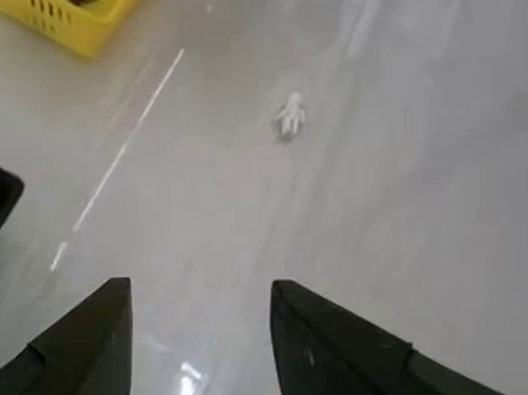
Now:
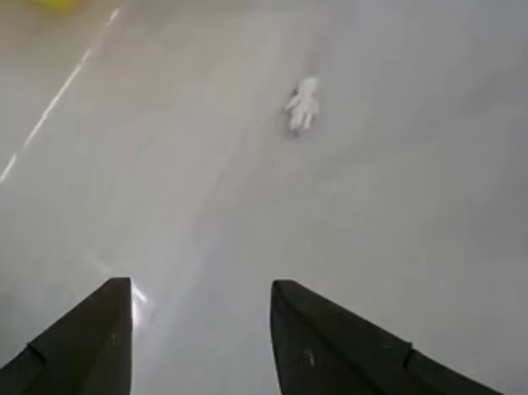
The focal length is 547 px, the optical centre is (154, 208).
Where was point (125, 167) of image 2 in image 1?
[146, 168]
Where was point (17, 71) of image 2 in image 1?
[59, 102]
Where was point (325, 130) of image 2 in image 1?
[313, 134]
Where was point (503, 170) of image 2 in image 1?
[482, 160]
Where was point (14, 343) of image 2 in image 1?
[64, 304]
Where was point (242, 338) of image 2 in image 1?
[255, 301]
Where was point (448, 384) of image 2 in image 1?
on the gripper
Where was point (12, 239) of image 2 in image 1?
[60, 224]
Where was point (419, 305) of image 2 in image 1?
[414, 273]
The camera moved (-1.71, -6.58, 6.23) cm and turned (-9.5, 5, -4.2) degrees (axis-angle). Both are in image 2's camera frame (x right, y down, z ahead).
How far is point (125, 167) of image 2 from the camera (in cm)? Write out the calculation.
Same point in image 1: (146, 168)
Lens distortion: small
Without the rotation = (146, 168) rotated by (9.5, -5, 4.2) degrees = (104, 72)
Parallax in y = 72 - 167 = -95 px
Pixels from centre = 72 - 208 = -136 px
Depth = (focal length * move down - pixels from centre * move ahead) / parallax = (547 * (-6.58) - (-136) * 6.23) / (-95) = (-3599.26 - (-847.28)) / (-95) = -2751.98 / (-95) = 29.0 cm
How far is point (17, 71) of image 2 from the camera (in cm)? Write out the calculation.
Same point in image 1: (59, 102)
Lens distortion: small
Without the rotation = (59, 102) rotated by (9.5, -5, 4.2) degrees = (15, -8)
Parallax in y = -8 - 71 = -79 px
Pixels from centre = -8 - 208 = -216 px
Depth = (focal length * move down - pixels from centre * move ahead) / parallax = (547 * (-6.58) - (-216) * 6.23) / (-79) = (-3599.26 - (-1345.68)) / (-79) = -2253.58 / (-79) = 28.5 cm
